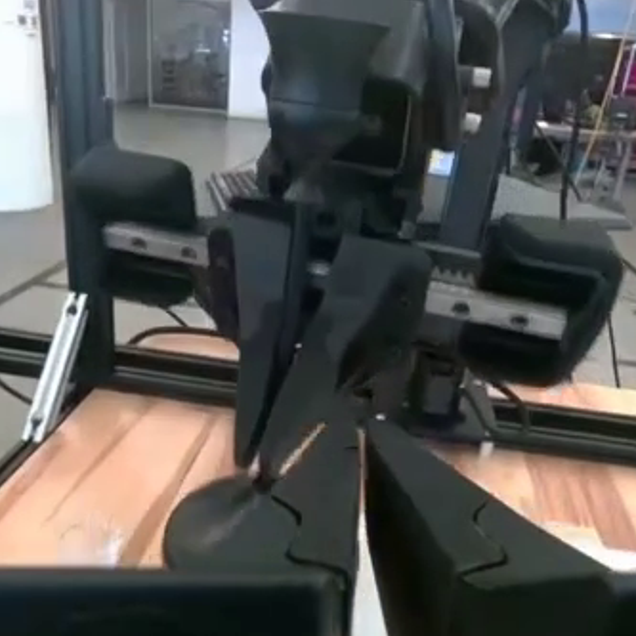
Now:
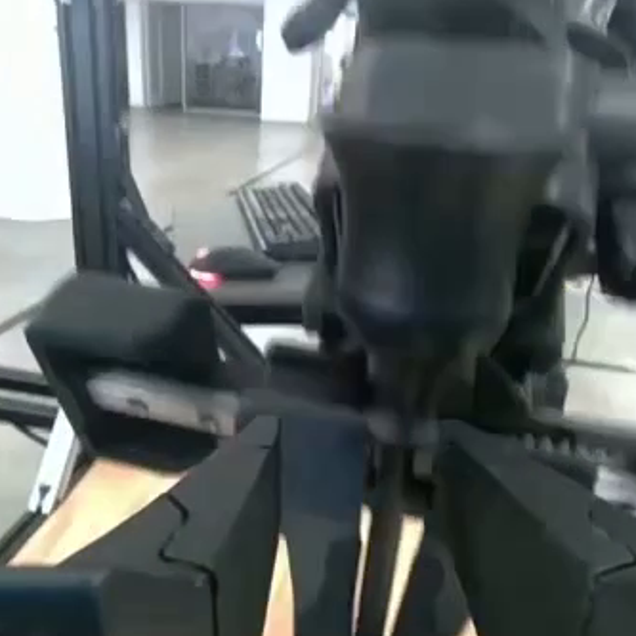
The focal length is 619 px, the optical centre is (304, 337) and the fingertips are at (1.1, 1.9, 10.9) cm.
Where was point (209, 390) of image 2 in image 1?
[189, 234]
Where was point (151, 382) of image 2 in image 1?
[150, 229]
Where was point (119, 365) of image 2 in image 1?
[128, 219]
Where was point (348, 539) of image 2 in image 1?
[277, 300]
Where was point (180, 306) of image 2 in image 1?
[173, 166]
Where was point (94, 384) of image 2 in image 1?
[108, 229]
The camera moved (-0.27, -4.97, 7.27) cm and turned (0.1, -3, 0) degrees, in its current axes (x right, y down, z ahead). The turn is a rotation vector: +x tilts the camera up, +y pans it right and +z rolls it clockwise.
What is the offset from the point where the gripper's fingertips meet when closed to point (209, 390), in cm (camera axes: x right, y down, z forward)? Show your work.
Same point in image 1: (189, 234)
Lens distortion: small
Without the rotation = (189, 234) rotated by (-0.1, 3, 0) degrees = (222, 236)
Parallax in y = 236 - 390 = -154 px
Pixels from centre = 236 - 337 = -101 px
Depth = (focal length * move down - pixels from centre * move ahead) / parallax = (619 * (-4.97) - (-101) * 7.27) / (-154) = (-3076.43 - (-734.27)) / (-154) = -2342.16 / (-154) = 15.2 cm
Right of the camera = (x - centre x) * depth / focal length = (209 - 304) * 15.2 / 619 = -2.3 cm
Down from the camera = (y - centre y) * depth / focal length = (390 - 337) * 15.2 / 619 = 1.3 cm
Offset = (right, down, depth) - fingertips = (-2.3, 1.3, 15.2) - (1.1, 1.9, 10.9) = (-3.4, -0.6, 4.3) cm
Between the fingers? no
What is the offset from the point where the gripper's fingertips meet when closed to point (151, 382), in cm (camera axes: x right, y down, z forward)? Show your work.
Same point in image 1: (150, 229)
Lens distortion: small
Without the rotation = (150, 229) rotated by (-0.1, 3, 0) degrees = (184, 231)
Parallax in y = 231 - 382 = -151 px
Pixels from centre = 231 - 337 = -106 px
Depth = (focal length * move down - pixels from centre * move ahead) / parallax = (619 * (-4.97) - (-106) * 7.27) / (-151) = (-3076.43 - (-770.62)) / (-151) = -2305.81 / (-151) = 15.3 cm
Right of the camera = (x - centre x) * depth / focal length = (151 - 304) * 15.3 / 619 = -3.8 cm
Down from the camera = (y - centre y) * depth / focal length = (382 - 337) * 15.3 / 619 = 1.1 cm
Offset = (right, down, depth) - fingertips = (-3.8, 1.1, 15.3) - (1.1, 1.9, 10.9) = (-4.9, -0.8, 4.4) cm
Between the fingers? no
